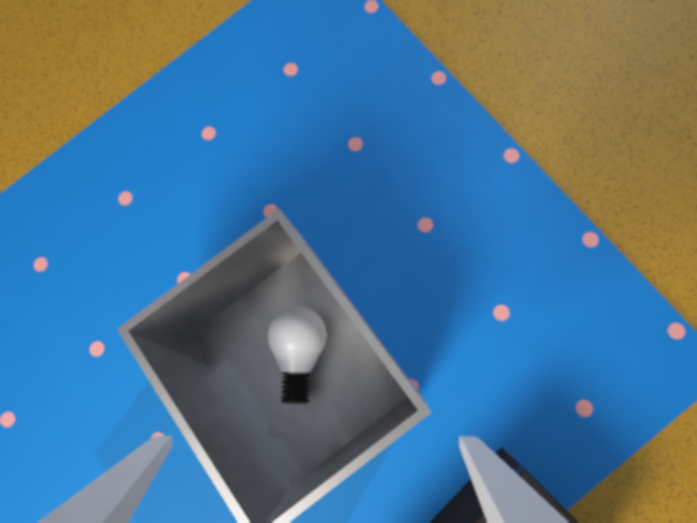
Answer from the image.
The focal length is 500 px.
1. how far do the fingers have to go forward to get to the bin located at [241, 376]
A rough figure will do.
roughly 8 cm
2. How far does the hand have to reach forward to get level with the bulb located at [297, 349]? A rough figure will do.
roughly 6 cm
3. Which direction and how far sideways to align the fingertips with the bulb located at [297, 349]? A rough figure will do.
left: 1 cm
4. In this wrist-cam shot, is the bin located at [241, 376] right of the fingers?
no
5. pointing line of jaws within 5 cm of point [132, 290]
no
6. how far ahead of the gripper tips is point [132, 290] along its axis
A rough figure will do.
roughly 10 cm
